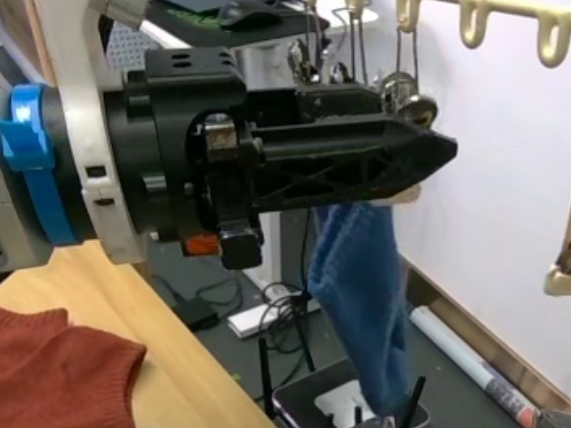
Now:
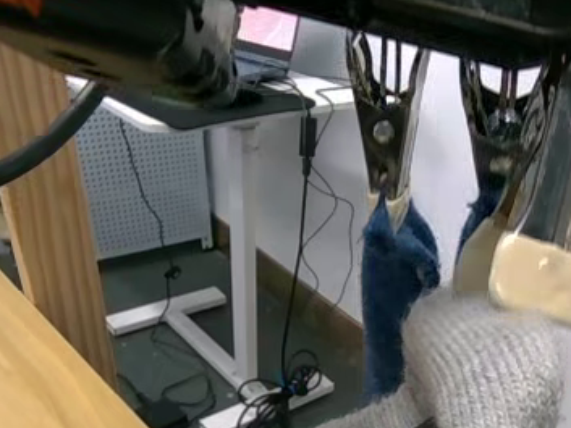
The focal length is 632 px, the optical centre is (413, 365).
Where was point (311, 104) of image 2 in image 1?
[325, 25]
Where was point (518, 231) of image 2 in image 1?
moved
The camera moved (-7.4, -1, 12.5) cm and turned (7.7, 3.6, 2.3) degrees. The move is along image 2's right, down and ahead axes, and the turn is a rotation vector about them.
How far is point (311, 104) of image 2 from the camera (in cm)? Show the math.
Match in image 1: (325, 25)
Lens distortion: too large to triangulate
Depth by eye ~ 96.7 cm
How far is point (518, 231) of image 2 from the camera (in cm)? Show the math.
Match in image 1: it moved, so can't triangulate
Depth by eye ~ 9.2 cm
